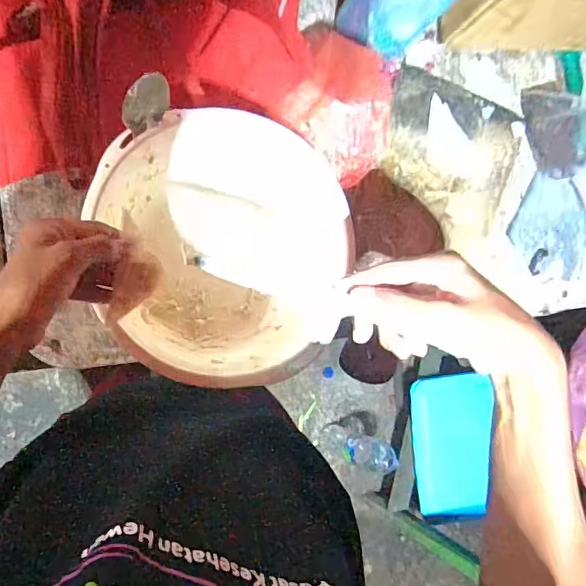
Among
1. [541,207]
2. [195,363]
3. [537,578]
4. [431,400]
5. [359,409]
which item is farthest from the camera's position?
[359,409]

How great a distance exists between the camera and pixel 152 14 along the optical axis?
1.469 ft

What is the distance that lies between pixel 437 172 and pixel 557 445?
0.35 meters

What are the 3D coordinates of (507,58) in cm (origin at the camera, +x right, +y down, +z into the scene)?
(23.7, -26.7, 67.8)

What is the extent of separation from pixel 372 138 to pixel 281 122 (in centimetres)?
9.1

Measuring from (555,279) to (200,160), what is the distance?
1.510 feet

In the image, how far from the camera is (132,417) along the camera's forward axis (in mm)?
430

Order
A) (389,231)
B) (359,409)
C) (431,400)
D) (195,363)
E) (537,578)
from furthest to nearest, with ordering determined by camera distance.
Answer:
(359,409) → (431,400) → (389,231) → (195,363) → (537,578)

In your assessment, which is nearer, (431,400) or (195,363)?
(195,363)

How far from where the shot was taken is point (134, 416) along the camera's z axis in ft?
1.41

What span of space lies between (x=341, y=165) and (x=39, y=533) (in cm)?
43.5

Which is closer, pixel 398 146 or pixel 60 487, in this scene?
pixel 60 487

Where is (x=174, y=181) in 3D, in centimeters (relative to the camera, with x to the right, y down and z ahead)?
(-13.0, -11.5, 52.9)

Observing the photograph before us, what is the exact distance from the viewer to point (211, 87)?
21.54 inches

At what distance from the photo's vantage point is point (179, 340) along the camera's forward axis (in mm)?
506

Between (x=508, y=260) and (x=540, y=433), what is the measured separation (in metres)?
0.33

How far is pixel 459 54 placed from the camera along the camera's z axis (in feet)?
2.16

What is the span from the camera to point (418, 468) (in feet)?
4.55

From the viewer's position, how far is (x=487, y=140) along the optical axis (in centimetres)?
64.6

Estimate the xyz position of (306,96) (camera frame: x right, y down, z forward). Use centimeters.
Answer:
(0.5, -18.7, 52.2)

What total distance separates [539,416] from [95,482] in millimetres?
341

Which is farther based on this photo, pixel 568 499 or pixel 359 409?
pixel 359 409

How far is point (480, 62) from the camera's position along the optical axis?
26.35 inches
